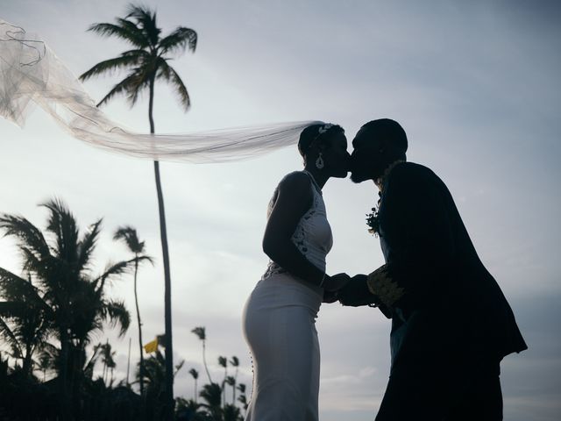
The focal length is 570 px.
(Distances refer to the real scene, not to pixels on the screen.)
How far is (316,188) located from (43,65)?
3.01m

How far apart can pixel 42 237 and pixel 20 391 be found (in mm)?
10439

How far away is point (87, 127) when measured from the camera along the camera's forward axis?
5.56 meters

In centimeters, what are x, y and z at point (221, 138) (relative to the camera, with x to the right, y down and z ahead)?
(-62, -75, 597)

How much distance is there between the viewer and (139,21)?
26.2m

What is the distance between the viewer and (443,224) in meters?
3.47

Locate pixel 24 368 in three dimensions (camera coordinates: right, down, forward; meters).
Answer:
(-9.43, 5.84, 21.12)

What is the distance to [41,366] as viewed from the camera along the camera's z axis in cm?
3047

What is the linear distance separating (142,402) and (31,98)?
10.7 metres

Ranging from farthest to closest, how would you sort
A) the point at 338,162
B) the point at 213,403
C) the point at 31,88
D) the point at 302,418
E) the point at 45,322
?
1. the point at 213,403
2. the point at 45,322
3. the point at 31,88
4. the point at 338,162
5. the point at 302,418

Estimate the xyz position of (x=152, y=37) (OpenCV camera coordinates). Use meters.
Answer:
(-5.81, -7.84, 25.91)

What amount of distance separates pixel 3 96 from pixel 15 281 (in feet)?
62.2

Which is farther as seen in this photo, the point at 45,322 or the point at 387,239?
the point at 45,322

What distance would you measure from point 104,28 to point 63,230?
366 inches

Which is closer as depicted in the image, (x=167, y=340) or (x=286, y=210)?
(x=286, y=210)

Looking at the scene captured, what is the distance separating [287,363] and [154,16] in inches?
997

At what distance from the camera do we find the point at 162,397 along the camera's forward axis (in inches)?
680

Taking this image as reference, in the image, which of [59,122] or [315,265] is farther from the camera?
[59,122]

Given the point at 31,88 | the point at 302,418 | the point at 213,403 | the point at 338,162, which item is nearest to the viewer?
the point at 302,418

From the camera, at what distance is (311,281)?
3.90 meters

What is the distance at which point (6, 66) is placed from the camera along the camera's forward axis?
5215mm

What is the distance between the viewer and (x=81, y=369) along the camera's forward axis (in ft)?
77.6

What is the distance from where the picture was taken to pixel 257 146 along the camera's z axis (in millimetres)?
5883
